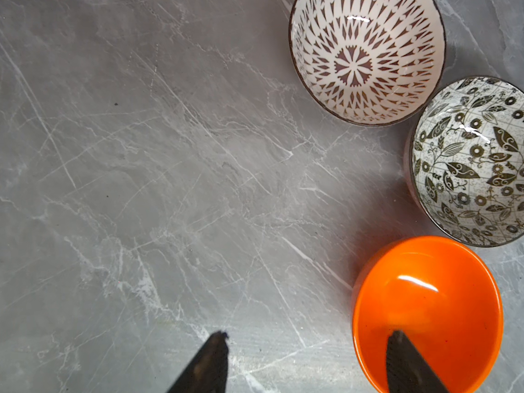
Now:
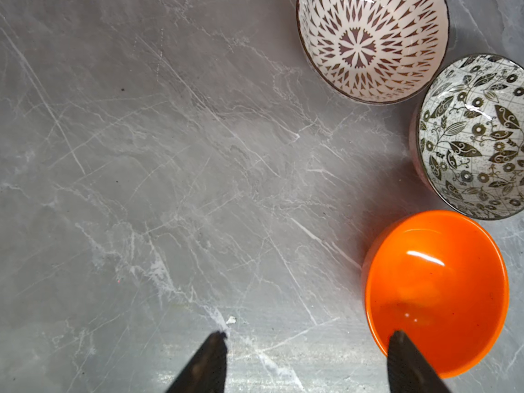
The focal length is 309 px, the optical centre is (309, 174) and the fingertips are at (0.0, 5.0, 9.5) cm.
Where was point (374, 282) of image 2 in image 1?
[363, 306]
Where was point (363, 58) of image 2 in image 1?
[359, 76]
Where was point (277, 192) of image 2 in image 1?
[268, 210]
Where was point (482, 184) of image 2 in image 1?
[479, 207]
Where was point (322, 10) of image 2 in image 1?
[318, 28]
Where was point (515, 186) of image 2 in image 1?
[512, 212]
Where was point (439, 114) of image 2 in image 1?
[436, 135]
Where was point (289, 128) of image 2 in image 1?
[283, 145]
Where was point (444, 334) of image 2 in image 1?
[437, 362]
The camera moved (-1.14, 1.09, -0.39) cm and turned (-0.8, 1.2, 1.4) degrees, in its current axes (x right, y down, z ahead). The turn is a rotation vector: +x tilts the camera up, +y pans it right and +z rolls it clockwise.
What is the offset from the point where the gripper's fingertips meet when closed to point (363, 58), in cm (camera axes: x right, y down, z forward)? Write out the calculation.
Match in image 1: (359, 76)
Lens distortion: small
Without the rotation = (359, 76) rotated by (0.8, -1.2, -1.4) degrees = (350, 70)
Parallax in x = 350 - 363 = -13 px
Pixels from centre = 350 - 309 = 41 px
Depth = (focal length * move right - pixels from centre * move ahead) / parallax = (309 * (-1.14) - 41 * (-0.39)) / (-13) = (-352.26 - (-15.99)) / (-13) = -336.27 / (-13) = 25.9 cm
Right of the camera: about 4.5 cm
Down from the camera: about -9.1 cm
Offset = (right, down, depth) - fingertips = (4.5, -9.1, 25.9) - (0.0, 5.0, 9.5) = (4.5, -14.1, 16.4) cm
Between the fingers? no
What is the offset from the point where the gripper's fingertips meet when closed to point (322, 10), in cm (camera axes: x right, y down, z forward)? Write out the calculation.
Match in image 1: (318, 28)
Lens distortion: small
Without the rotation = (318, 28) rotated by (0.8, -1.2, -1.4) degrees = (308, 23)
Parallax in x = 308 - 322 = -14 px
Pixels from centre = 308 - 309 = -1 px
Depth = (focal length * move right - pixels from centre * move ahead) / parallax = (309 * (-1.14) - (-1) * (-0.39)) / (-14) = (-352.26 - 0.39) / (-14) = -352.65 / (-14) = 25.2 cm
Right of the camera: about 1.1 cm
Down from the camera: about -12.5 cm
Offset = (right, down, depth) - fingertips = (1.1, -12.5, 25.2) - (0.0, 5.0, 9.5) = (1.1, -17.5, 15.7) cm
Between the fingers? no
